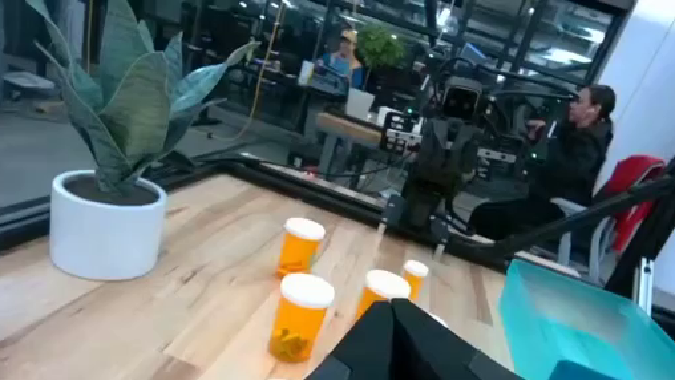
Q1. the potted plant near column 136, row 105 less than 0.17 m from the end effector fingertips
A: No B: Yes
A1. A

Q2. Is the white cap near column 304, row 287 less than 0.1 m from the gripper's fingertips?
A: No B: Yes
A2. A

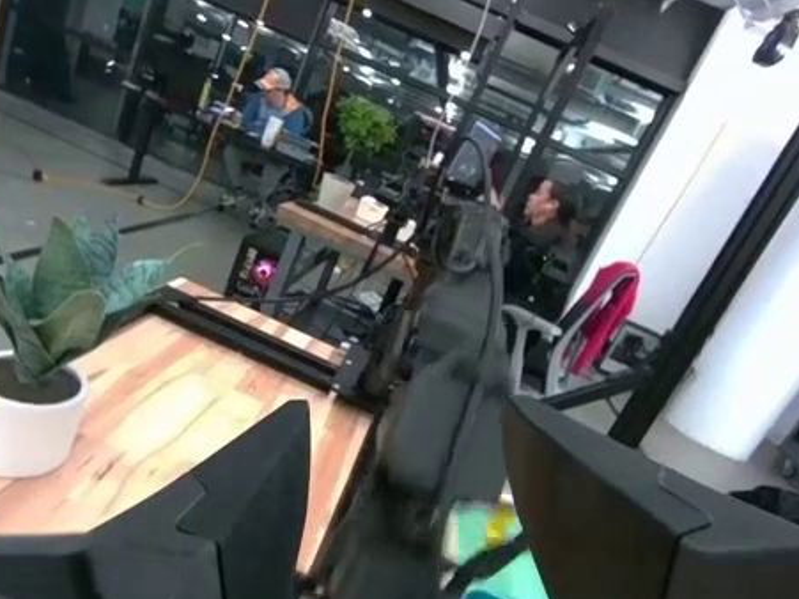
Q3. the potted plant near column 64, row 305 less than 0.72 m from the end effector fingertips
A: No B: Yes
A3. B

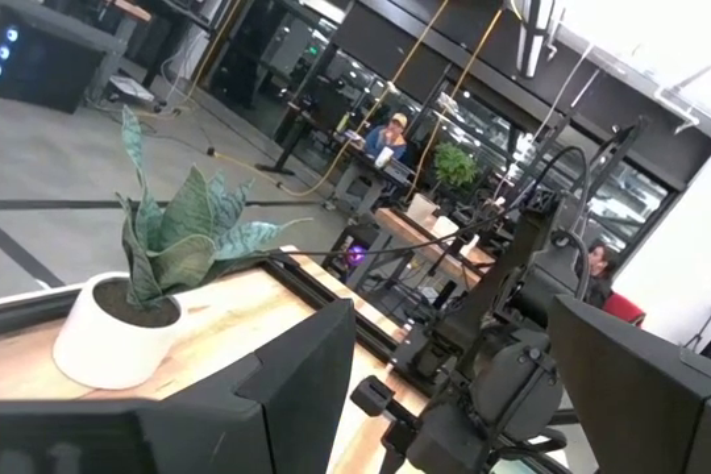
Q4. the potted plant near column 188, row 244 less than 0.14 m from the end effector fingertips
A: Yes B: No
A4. B

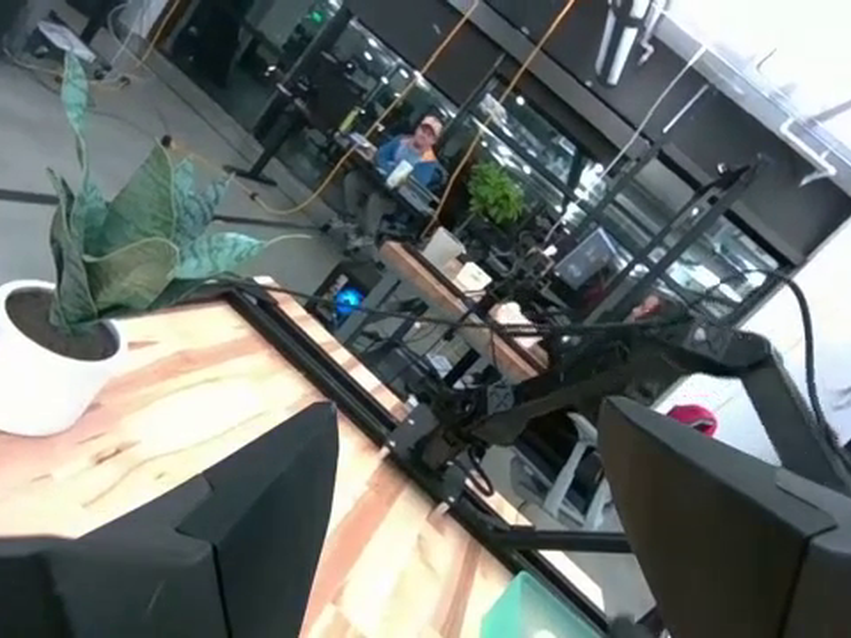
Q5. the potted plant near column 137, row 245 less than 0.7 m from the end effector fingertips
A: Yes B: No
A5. A

